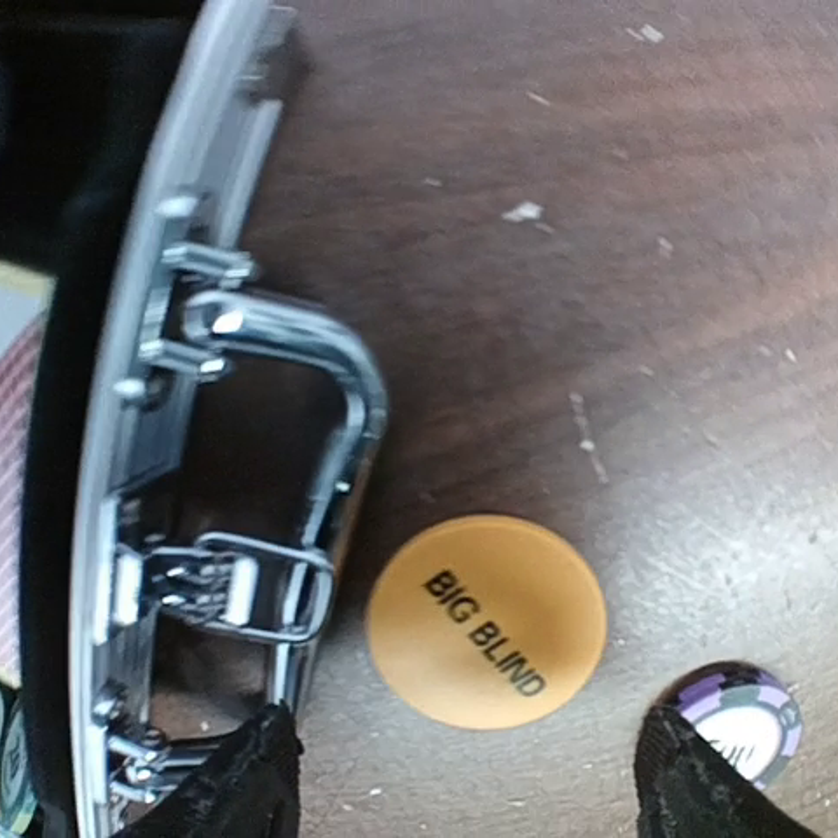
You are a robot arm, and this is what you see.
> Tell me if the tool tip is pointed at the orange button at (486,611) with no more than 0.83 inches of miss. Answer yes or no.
yes
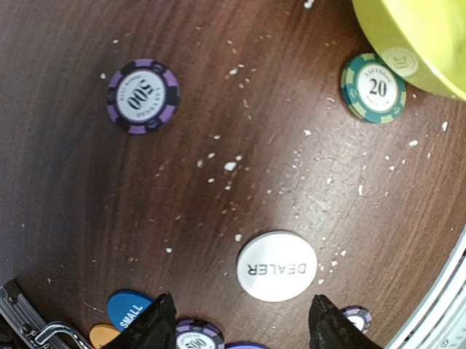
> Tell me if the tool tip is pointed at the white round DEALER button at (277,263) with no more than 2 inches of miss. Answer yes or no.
yes
